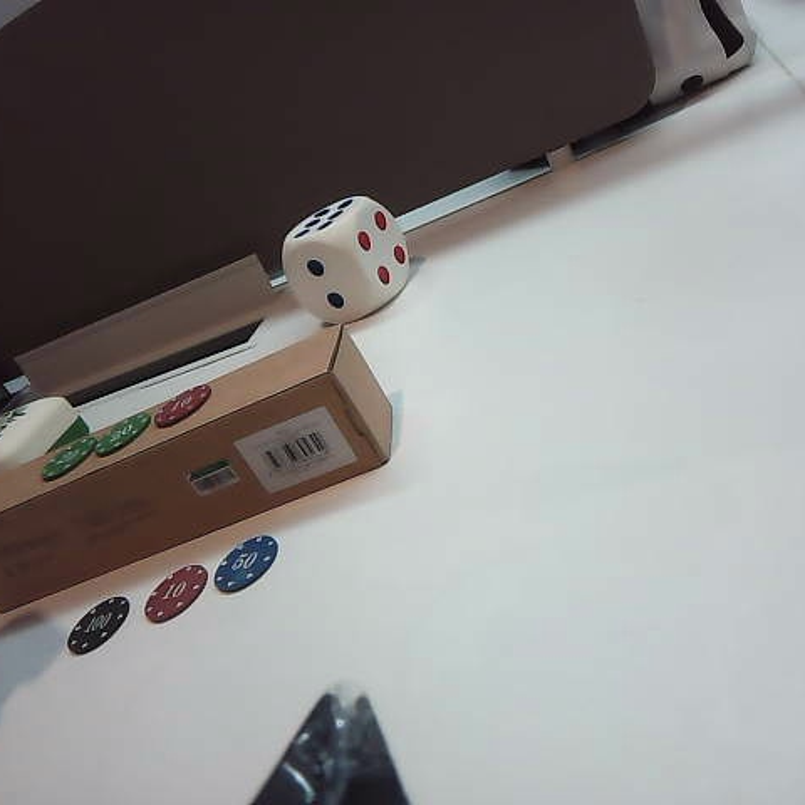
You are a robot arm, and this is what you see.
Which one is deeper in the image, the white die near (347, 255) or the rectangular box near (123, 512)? the white die
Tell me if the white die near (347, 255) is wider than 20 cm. no
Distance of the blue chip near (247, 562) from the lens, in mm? about 416 mm
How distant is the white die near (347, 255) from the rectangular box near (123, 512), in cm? about 26.9 cm
